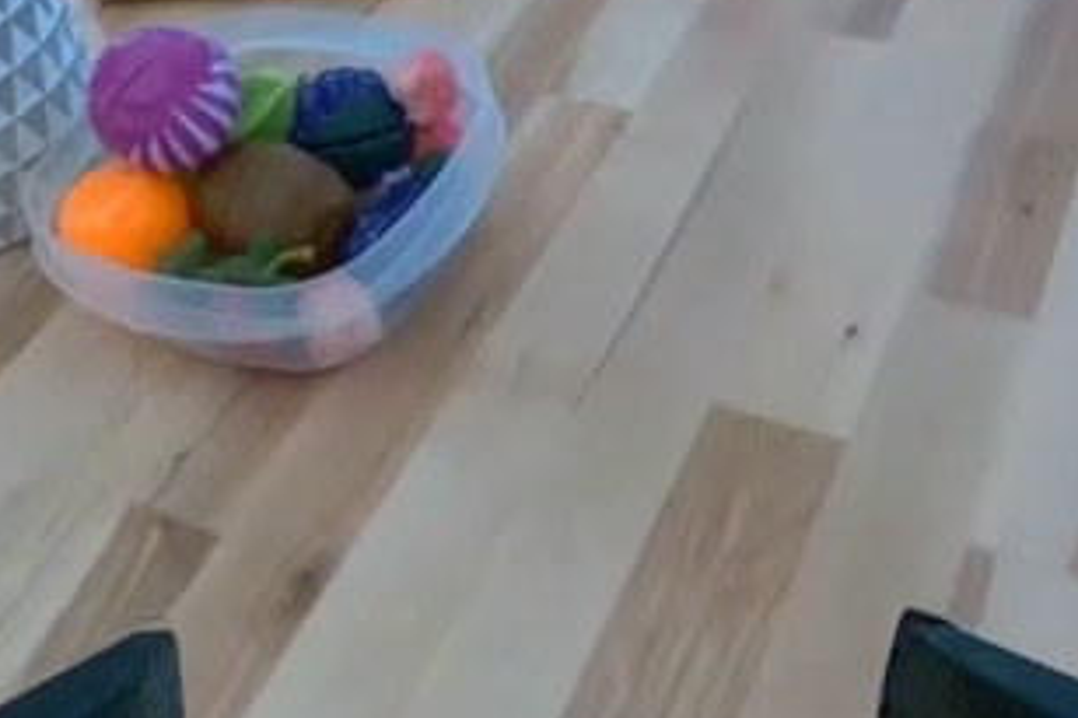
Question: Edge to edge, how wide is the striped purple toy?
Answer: Close to 5.5 centimeters.

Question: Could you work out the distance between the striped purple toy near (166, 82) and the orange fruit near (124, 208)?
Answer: Estimated: 4.9 centimeters.

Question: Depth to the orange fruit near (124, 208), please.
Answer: Depth: 42.7 centimeters.

